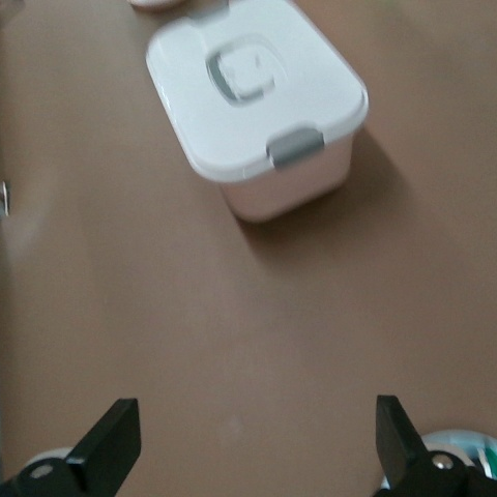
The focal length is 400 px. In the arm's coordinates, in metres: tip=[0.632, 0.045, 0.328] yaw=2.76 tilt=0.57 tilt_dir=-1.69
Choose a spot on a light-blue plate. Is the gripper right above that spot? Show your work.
Light-blue plate: pixel (464, 448)
Going straight down, the gripper lands at: (326, 432)
Error right in the picture ≈ 0.145 m
Error up in the picture ≈ -0.020 m
Picture right, in the arm's axes = (cos(yaw), sin(yaw)) = (cos(2.76), sin(2.76)) = (-0.928, 0.372)
Picture up, in the arm's axes = (-sin(yaw), cos(yaw)) = (-0.372, -0.928)
Move = error right × picture right + error up × picture up = 0.145 × (-0.928, 0.372) + (-0.020) × (-0.372, -0.928) = (-0.127, 0.072) m
Target = tip + move = (0.632, 0.045) + (-0.127, 0.072) = (0.505, 0.117) m
Distance to move = √((-0.127)² + 0.072²) = 0.146 m
Lined up (within 0.02 m)? 0.146 ≥ 0.02, so no
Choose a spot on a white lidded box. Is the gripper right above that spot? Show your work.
White lidded box: pixel (256, 98)
Going straight down, the gripper lands at: (326, 432)
Error right in the picture ≈ -0.051 m
Error up in the picture ≈ 0.378 m
Picture right, in the arm's axes = (cos(yaw), sin(yaw)) = (cos(2.76), sin(2.76)) = (-0.928, 0.372)
Picture up, in the arm's axes = (-sin(yaw), cos(yaw)) = (-0.372, -0.928)
Move = error right × picture right + error up × picture up = -0.051 × (-0.928, 0.372) + 0.378 × (-0.372, -0.928) = (-0.093, -0.370) m
Target = tip + move = (0.632, 0.045) + (-0.093, -0.370) = (0.539, -0.325) m
Distance to move = √((-0.093)² + (-0.370)²) = 0.382 m
Lined up (within 0.02 m)? 0.382 ≥ 0.02, so no
